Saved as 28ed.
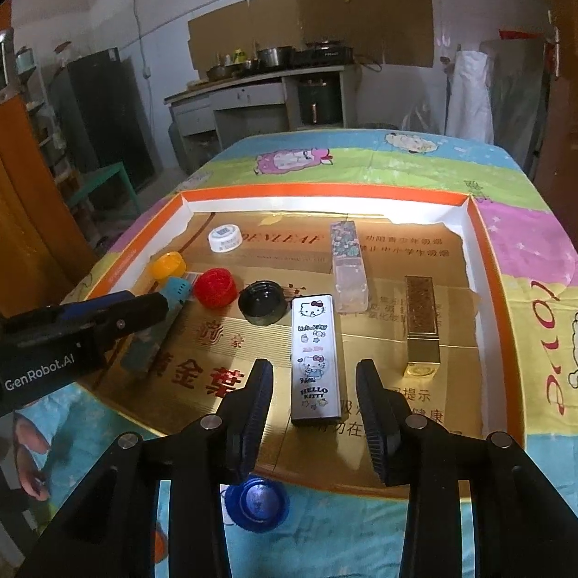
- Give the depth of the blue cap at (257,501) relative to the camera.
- Looks like 4.3 inches.
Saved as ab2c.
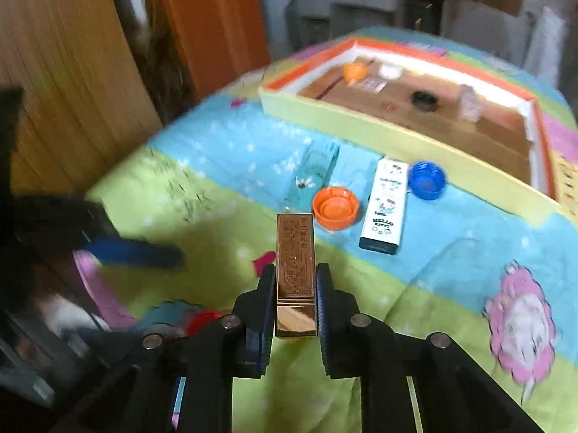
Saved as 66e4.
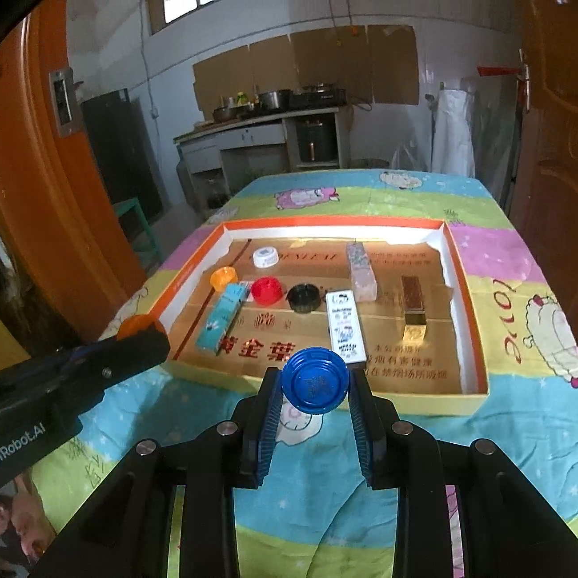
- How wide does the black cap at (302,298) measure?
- My estimate is 1.2 inches.
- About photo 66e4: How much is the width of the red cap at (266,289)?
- It measures about 1.2 inches.
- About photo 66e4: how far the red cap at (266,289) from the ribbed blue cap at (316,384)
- That's roughly 6.6 inches.
